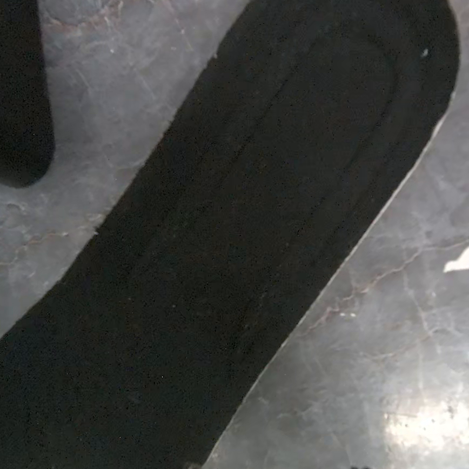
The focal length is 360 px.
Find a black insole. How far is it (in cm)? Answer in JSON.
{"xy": [188, 289], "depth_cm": 12.3}
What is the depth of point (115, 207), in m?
0.122
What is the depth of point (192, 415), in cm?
12.6
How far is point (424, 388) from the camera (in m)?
0.120
